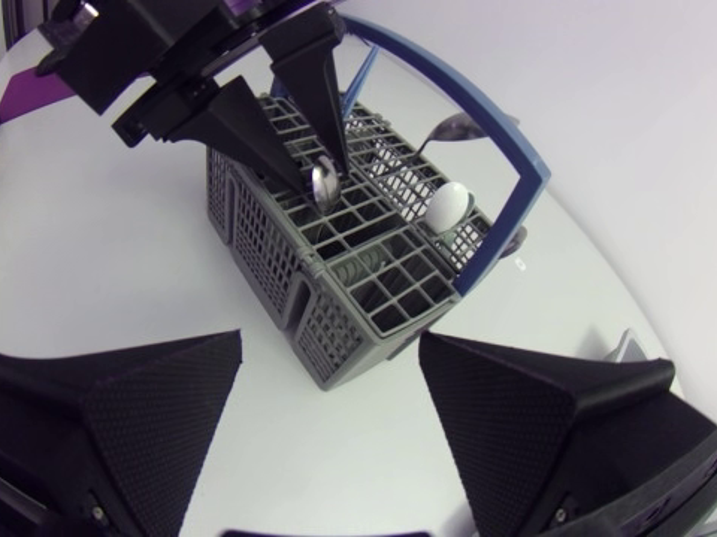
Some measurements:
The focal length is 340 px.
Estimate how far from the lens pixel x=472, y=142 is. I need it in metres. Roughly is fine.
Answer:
I'd say 0.60 metres.
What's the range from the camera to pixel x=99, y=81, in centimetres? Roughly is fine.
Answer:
Around 7 centimetres.
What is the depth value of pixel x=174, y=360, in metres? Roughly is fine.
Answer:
0.06 metres.
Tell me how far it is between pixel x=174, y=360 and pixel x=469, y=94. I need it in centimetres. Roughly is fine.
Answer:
Roughly 16 centimetres in a straight line.
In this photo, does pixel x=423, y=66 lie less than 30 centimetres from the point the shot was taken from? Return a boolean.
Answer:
True
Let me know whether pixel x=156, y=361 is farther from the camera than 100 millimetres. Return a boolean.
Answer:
False
